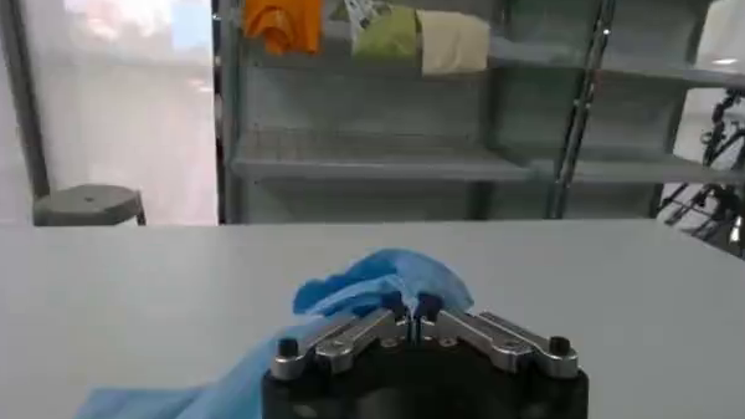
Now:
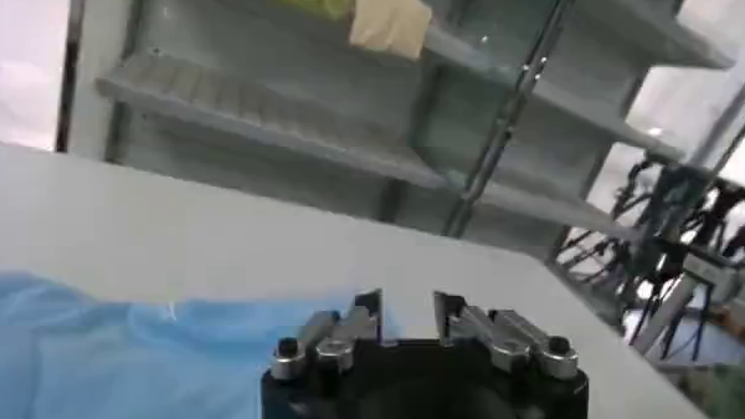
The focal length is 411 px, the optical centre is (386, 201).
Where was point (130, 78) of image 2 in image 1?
[249, 154]
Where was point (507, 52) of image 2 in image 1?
[563, 36]
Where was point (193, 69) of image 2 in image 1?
[288, 131]
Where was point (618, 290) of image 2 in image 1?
[734, 238]
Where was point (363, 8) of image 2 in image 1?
[428, 40]
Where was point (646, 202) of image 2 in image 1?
[741, 139]
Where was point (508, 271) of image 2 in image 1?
[639, 236]
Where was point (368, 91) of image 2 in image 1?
[437, 108]
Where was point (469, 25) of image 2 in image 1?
[516, 21]
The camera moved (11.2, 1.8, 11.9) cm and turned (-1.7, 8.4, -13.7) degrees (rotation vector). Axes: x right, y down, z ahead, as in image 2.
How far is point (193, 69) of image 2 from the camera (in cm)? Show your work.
In image 1: (288, 131)
Lens distortion: small
Without the rotation = (288, 131) rotated by (1.7, -8.4, 13.7) degrees = (244, 85)
Disparity in x = 244 - 193 = 51 px
Pixels from centre = 244 - 386 = -142 px
Depth = (focal length * move right - pixels from centre * move ahead) / disparity = (411 * 11.2 - (-142) * 11.9) / 51 = (4603.2 - (-1689.8)) / 51 = 6293 / 51 = 123.4 cm
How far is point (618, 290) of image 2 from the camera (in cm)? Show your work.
In image 1: (734, 238)
Lens distortion: small
Without the rotation = (734, 238) rotated by (1.7, -8.4, 13.7) degrees = (626, 289)
Disparity in x = 626 - 618 = 8 px, too small to triangulate
Estimated depth ~ 192.3 cm
